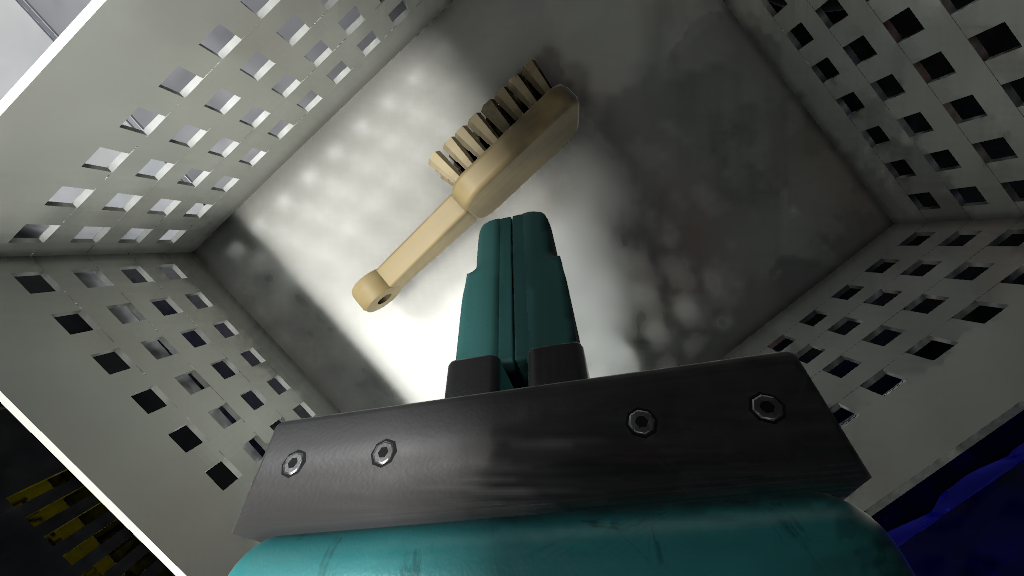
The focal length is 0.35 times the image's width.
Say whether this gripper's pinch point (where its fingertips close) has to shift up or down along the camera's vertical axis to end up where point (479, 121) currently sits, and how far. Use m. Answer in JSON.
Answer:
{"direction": "up", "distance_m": 0.064}

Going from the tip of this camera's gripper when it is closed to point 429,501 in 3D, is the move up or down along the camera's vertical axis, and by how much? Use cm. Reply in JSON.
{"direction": "down", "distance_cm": 4.2}

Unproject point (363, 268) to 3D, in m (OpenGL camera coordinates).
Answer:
(-0.082, 0.011, -0.213)

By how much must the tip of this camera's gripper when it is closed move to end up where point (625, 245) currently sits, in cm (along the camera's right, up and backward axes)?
(5.6, 1.3, -7.7)

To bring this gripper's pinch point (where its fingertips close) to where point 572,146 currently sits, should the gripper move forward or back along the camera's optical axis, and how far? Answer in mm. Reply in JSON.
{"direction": "forward", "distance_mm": 72}

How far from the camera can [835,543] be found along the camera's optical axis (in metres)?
0.04

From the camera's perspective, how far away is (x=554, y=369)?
0.07 metres

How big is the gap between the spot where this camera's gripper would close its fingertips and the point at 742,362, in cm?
7.9

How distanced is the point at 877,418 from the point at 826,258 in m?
0.11

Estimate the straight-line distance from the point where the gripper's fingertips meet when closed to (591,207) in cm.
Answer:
9.0

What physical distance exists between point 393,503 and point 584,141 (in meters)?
0.19

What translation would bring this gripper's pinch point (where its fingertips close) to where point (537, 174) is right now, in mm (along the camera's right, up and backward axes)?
(9, 50, -74)

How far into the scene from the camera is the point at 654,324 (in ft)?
0.70

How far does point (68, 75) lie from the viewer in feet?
0.35

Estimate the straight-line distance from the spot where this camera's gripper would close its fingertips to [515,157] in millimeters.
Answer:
58

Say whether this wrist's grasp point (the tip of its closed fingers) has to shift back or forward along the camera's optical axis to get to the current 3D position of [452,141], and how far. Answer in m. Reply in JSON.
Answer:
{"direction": "forward", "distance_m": 0.040}

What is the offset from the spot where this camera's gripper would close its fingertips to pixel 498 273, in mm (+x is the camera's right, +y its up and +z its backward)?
(-8, -6, 30)

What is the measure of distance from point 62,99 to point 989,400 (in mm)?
275

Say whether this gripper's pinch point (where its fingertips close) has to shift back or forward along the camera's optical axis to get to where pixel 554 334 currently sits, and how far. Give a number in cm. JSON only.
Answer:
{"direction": "back", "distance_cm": 4.8}

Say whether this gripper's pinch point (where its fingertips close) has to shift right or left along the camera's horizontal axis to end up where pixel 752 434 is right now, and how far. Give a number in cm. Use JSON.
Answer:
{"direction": "right", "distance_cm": 2.9}
